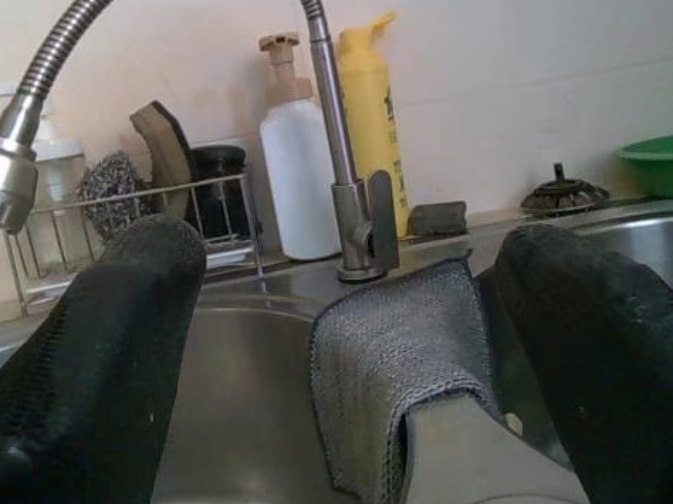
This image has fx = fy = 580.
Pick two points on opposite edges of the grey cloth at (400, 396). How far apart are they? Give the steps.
True span ≈ 11.5 cm
Endpoints: (316, 418), (492, 373)
Span in pixels = √((492 − 316)² + (418 − 373)²) = 182 px
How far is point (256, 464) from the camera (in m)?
0.43
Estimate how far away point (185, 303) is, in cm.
9.2
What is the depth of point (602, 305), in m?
0.07
